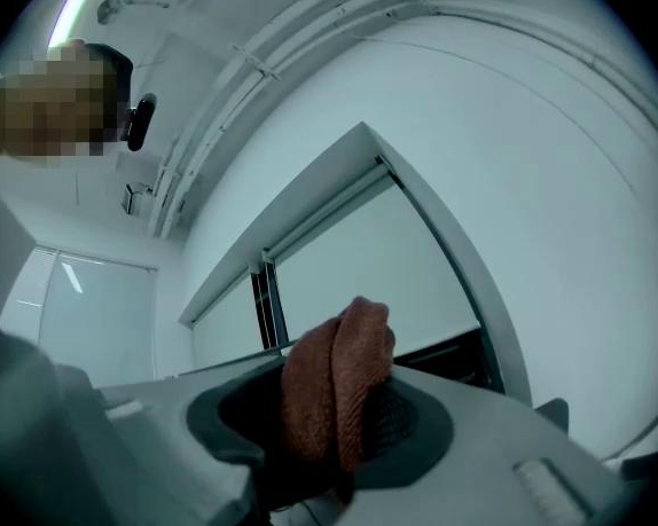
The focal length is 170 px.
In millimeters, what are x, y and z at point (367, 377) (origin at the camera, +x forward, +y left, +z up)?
(72, -19, -54)

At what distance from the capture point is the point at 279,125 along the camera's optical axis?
896mm

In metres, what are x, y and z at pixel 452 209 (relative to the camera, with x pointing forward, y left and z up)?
(0.299, -0.243, 0.108)

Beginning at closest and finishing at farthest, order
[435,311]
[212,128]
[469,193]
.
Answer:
1. [469,193]
2. [435,311]
3. [212,128]

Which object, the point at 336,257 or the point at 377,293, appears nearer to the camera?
the point at 377,293

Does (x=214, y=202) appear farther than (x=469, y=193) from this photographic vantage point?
Yes

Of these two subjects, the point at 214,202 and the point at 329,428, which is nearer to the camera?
the point at 329,428

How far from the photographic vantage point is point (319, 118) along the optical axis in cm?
64.1

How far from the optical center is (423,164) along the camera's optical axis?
349mm

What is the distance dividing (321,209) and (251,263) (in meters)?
0.529

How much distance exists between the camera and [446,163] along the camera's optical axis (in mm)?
320

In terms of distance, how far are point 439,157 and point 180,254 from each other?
251.9cm

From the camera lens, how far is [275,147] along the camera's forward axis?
2.644 ft

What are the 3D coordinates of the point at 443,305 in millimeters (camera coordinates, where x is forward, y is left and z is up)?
(440, -327, -118)

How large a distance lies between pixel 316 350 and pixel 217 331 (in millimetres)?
1365

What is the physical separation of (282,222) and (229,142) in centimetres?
119.3

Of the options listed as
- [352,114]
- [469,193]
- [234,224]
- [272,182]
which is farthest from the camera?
[234,224]

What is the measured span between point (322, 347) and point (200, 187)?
7.981 ft

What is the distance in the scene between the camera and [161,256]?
154.0cm

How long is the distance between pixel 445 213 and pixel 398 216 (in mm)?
252

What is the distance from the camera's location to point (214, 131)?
1.023 metres

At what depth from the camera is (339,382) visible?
0.072 m

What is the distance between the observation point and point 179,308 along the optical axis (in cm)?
135.4
